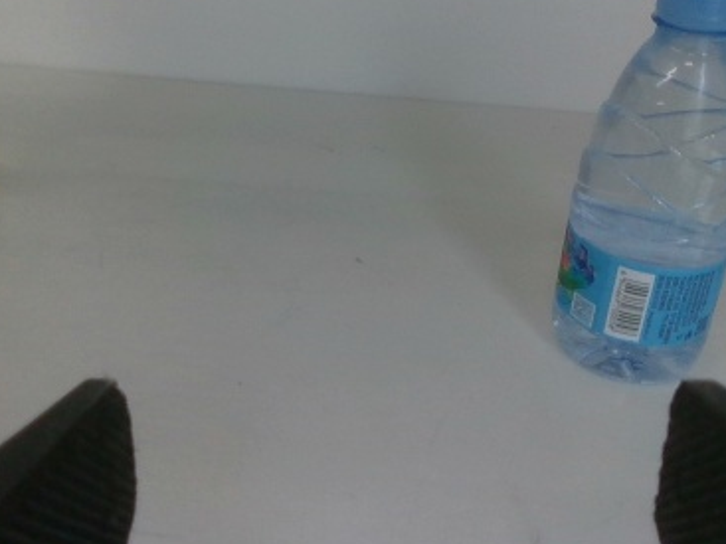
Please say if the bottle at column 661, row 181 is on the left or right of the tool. right
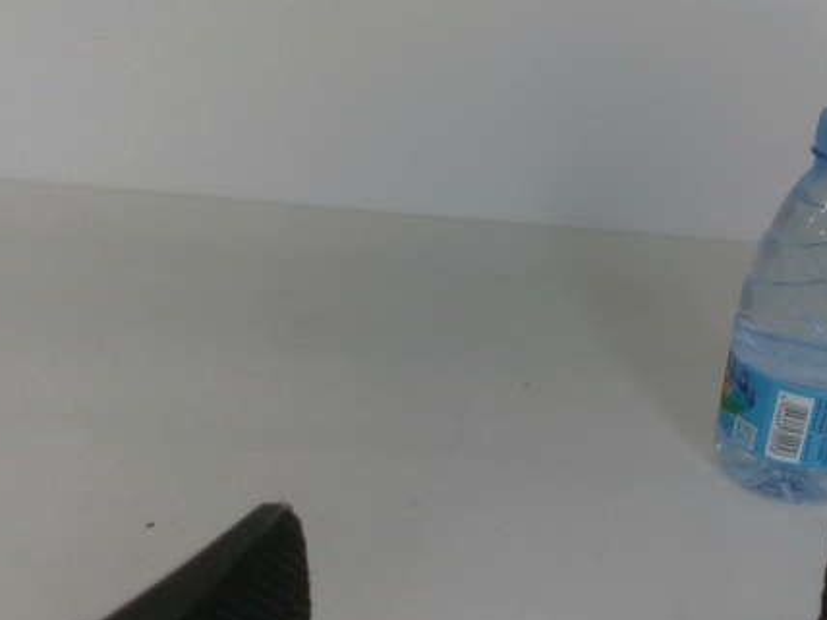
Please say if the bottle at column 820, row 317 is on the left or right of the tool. right
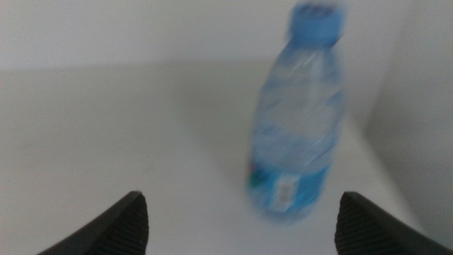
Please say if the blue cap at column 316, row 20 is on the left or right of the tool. right
